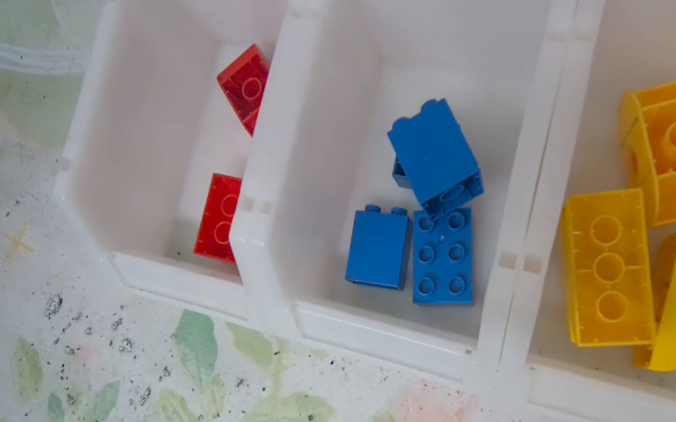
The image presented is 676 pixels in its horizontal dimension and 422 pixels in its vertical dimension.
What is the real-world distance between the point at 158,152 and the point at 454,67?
0.188 metres

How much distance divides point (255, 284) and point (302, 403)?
0.085 m

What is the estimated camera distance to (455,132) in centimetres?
22.2

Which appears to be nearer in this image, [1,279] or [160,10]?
[160,10]

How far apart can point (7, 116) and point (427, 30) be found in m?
0.343

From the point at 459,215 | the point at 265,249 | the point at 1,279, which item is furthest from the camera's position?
the point at 1,279

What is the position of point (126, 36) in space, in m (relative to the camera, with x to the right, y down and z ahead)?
(-0.112, -0.085, 0.292)

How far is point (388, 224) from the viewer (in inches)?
10.41

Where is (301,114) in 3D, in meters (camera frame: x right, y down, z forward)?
(-0.015, -0.040, 0.231)

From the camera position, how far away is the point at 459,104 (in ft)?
0.929

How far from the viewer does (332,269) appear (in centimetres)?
28.4

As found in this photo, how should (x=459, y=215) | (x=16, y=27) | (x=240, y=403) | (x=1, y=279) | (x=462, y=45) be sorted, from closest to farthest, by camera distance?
1. (x=459, y=215)
2. (x=462, y=45)
3. (x=240, y=403)
4. (x=1, y=279)
5. (x=16, y=27)

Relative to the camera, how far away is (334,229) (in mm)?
279

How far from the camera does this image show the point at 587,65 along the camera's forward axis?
186 mm

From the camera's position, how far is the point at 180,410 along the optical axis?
1.004 feet

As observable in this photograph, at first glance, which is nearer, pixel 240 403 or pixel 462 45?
pixel 462 45

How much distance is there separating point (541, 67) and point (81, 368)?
338 mm

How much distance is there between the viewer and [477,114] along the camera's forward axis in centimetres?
27.8

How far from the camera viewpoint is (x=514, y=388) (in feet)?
0.657

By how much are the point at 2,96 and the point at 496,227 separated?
1.309 ft

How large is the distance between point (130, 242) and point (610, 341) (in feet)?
0.896

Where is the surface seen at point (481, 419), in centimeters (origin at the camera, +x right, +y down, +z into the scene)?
(7.9, 10.6, 23.7)

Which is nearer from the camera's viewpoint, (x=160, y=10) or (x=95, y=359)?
(x=160, y=10)
